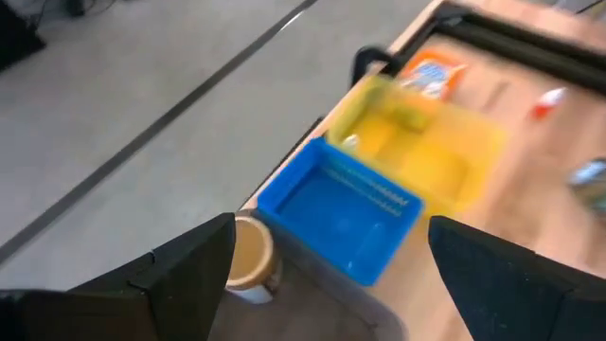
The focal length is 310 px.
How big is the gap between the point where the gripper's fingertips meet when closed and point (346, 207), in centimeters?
28.2

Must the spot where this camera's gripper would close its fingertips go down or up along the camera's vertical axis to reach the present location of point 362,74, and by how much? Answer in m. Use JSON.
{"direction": "up", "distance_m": 0.187}

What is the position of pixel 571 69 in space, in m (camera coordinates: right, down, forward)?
(0.408, -0.160, 0.467)

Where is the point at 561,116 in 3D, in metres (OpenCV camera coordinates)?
(0.374, -0.085, 0.443)

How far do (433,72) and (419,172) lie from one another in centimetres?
15.7

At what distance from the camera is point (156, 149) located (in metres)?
1.480

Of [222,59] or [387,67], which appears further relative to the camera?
[222,59]

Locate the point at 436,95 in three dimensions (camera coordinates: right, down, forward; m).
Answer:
(0.180, -0.109, 0.423)

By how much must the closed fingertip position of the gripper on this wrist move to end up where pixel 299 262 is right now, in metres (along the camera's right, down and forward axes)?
(-0.017, 0.081, 0.236)

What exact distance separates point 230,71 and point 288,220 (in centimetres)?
153.4

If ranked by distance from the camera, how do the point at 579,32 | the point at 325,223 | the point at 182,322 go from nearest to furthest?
the point at 182,322
the point at 325,223
the point at 579,32

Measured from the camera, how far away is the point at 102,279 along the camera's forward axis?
0.202ft

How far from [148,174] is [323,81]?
0.982 m

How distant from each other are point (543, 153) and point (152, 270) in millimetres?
502

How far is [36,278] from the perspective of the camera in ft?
3.916

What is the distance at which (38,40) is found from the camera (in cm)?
187.3

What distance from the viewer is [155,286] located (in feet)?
0.198

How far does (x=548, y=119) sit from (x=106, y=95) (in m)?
1.951

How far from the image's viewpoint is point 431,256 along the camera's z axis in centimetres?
35.4

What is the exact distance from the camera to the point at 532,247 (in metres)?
0.353

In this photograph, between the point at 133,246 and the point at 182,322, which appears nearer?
the point at 182,322

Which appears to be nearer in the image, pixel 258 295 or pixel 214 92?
pixel 258 295

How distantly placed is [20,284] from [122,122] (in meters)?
0.817

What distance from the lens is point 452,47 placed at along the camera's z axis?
1.735 feet

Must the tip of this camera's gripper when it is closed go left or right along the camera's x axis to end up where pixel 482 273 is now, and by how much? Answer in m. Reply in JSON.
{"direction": "right", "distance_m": 0.036}

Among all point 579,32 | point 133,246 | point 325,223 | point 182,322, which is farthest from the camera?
point 133,246

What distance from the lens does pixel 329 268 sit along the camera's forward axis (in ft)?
0.995
